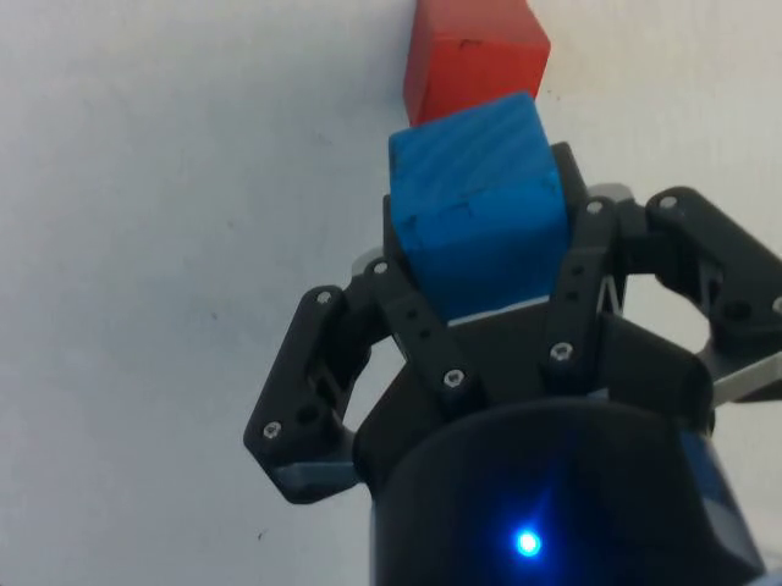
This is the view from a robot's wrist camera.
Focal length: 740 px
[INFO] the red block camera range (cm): 30
